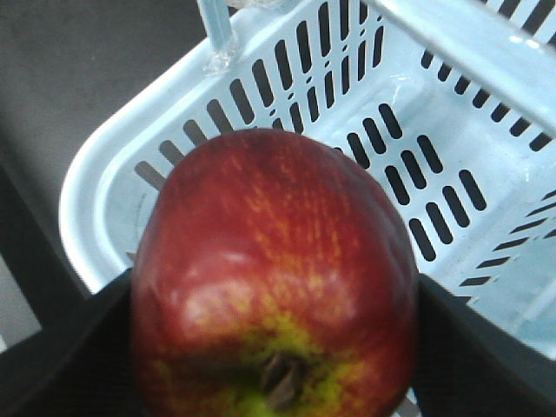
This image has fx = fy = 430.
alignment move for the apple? 0.001 meters left; 0.028 meters up
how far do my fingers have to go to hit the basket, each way 0.134 meters right; 0.002 meters up; 0.231 meters forward
